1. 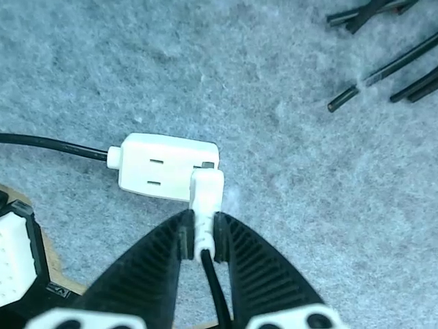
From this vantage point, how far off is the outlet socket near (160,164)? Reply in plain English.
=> The outlet socket near (160,164) sits 6.3 inches from the camera.
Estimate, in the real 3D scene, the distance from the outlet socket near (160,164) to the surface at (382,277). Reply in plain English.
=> A string stretched from the outlet socket near (160,164) to the surface at (382,277) would measure 6.5 inches.
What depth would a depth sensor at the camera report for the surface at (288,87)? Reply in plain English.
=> Along the camera's viewing axis, the surface at (288,87) is 6.4 inches out.
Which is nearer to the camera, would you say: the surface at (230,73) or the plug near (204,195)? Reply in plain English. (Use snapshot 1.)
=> Measured from the camera, the closer of the surface at (230,73) and the plug near (204,195) is the plug near (204,195).
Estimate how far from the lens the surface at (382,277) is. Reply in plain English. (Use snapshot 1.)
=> The surface at (382,277) is at a depth of 8.2 inches.
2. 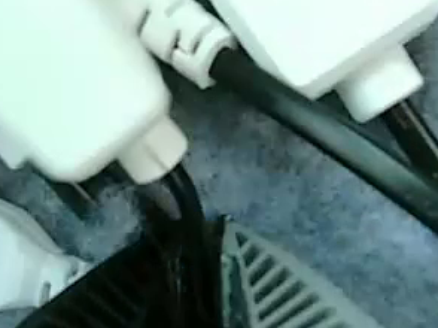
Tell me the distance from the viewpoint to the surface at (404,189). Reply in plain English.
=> From where the picture was taken, the surface at (404,189) is about 3.9 inches away.
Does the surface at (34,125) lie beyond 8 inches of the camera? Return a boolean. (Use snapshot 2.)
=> False
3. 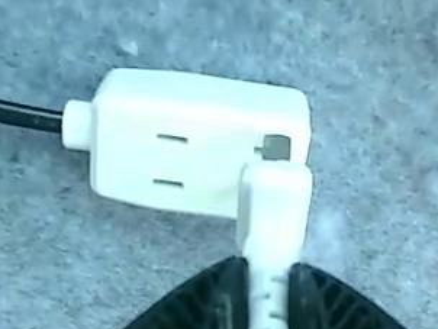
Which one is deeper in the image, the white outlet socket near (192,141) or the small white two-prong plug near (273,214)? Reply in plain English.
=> Between the small white two-prong plug near (273,214) and the white outlet socket near (192,141), the more distant from the lens is the white outlet socket.
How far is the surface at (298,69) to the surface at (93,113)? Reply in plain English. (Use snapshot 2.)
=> The segment joining the surface at (298,69) and the surface at (93,113) has a length of 1.3 inches.
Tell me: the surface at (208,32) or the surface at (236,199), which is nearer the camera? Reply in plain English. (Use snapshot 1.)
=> Comparing the surface at (208,32) with the surface at (236,199), the nearer to the camera is the surface at (208,32).
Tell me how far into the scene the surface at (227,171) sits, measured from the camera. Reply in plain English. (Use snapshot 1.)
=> From the lens, the surface at (227,171) is about 7.1 inches away.
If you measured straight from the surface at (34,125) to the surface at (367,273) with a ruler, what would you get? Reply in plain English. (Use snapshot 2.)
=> The estimated distance from the surface at (367,273) to the surface at (34,125) is 2.6 inches.
